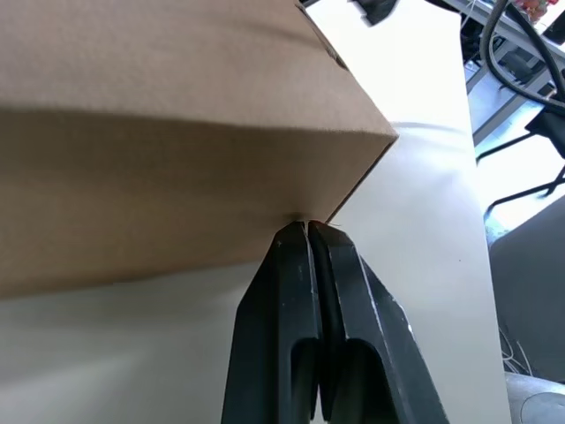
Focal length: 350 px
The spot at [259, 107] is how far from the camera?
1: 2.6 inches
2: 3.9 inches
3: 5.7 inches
1
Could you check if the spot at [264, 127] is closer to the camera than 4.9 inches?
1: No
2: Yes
2
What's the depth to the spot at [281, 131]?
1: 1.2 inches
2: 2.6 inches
2
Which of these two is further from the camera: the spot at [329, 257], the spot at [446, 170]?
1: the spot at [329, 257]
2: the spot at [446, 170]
2
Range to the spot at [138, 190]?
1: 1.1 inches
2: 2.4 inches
2
